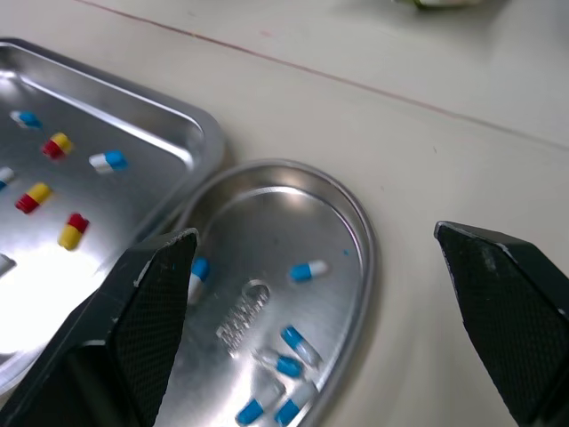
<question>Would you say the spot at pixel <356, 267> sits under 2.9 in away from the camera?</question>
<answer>no</answer>
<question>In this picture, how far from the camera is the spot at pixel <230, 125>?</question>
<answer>Depth: 250 mm.</answer>
